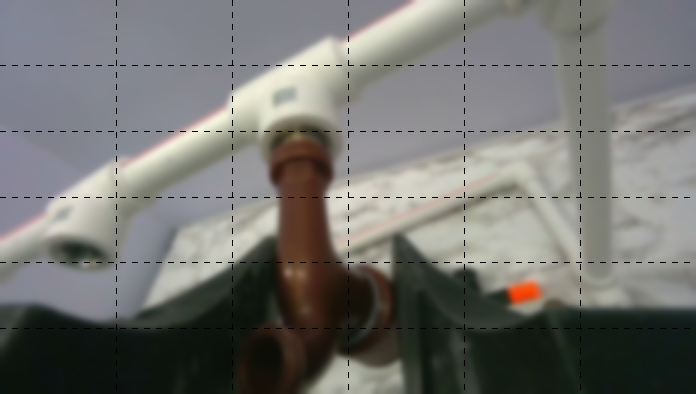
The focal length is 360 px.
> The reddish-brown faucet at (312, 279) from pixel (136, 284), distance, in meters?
About 0.928 m.
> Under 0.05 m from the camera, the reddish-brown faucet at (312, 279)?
No
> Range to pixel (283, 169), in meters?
It's roughly 0.141 m from the lens.
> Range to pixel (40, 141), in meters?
Maybe 0.723 m.
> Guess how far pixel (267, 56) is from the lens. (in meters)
It's roughly 0.522 m from the lens.
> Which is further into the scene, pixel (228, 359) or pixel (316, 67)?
Pixel (316, 67) sits farther back.
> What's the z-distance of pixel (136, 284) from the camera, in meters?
Roughly 0.863 m.
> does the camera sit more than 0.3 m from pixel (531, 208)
Yes
